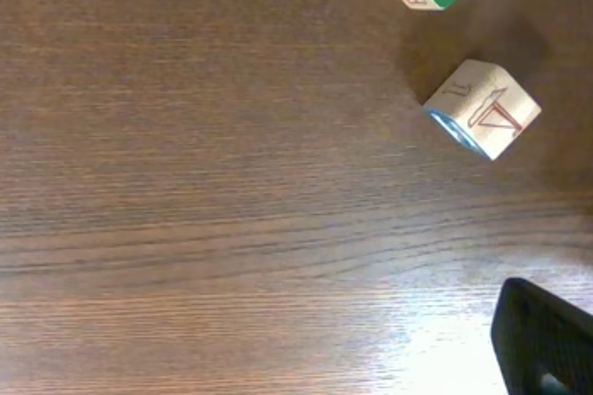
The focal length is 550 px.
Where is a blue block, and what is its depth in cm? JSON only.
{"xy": [483, 104], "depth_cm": 23.5}
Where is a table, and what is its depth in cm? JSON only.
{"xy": [24, 66], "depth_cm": 24.3}
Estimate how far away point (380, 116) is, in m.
0.265
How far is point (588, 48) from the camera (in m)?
0.269
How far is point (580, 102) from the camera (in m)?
0.274
